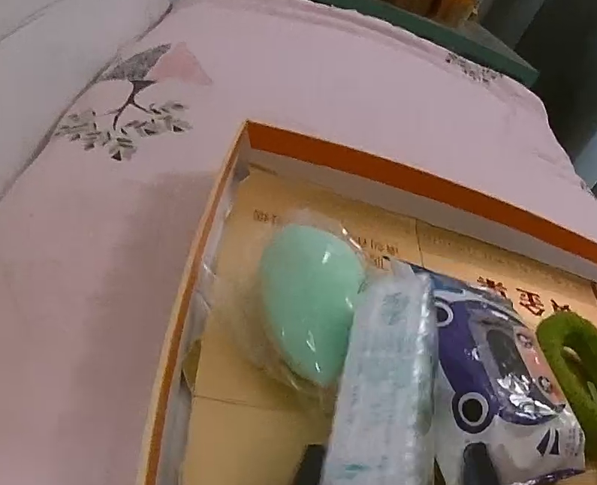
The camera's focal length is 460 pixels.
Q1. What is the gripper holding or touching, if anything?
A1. a white and pale teal plastic-wrapped pack

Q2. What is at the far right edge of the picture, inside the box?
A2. a fuzzy green loop-shaped object

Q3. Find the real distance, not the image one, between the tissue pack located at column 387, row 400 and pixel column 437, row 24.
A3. Approximately 106.0 centimeters.

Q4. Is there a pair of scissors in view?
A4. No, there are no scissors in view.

